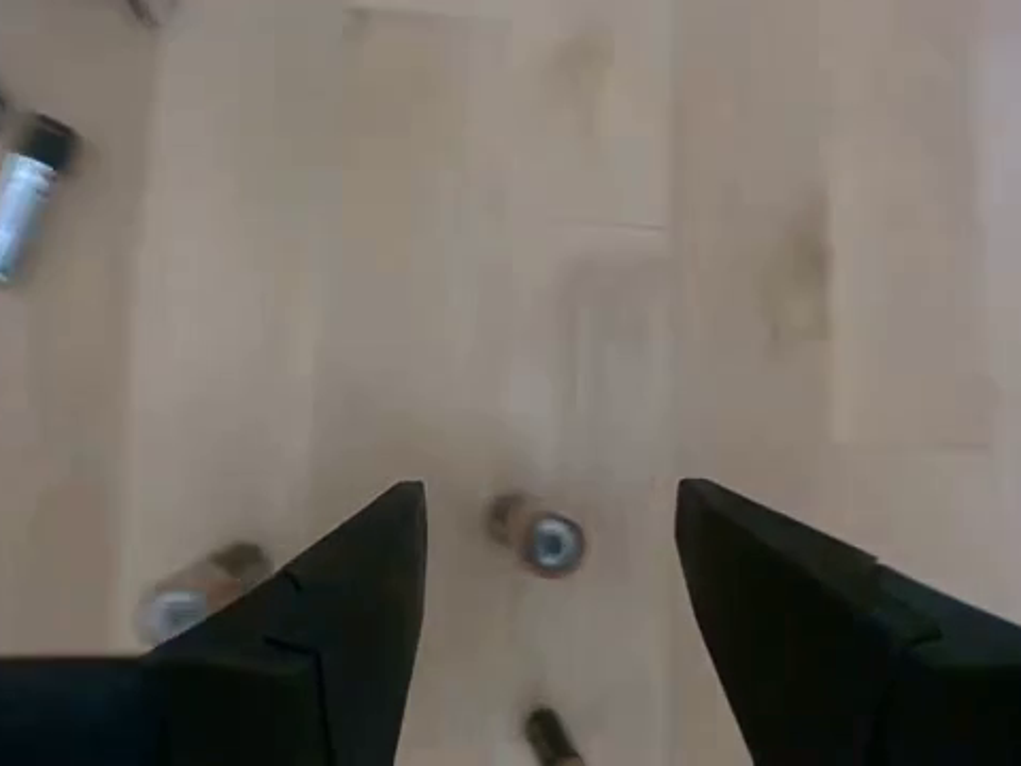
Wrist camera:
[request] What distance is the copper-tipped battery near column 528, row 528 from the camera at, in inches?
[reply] 7.1 in from the camera.
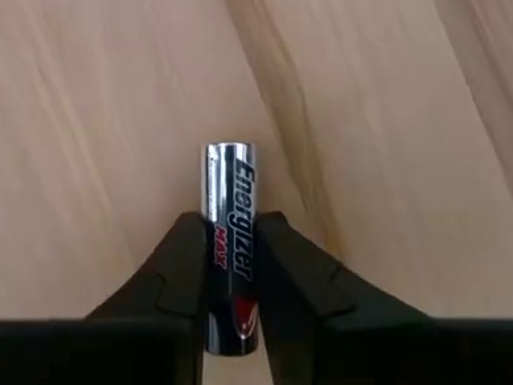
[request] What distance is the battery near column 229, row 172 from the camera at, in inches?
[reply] 3.0 in from the camera.
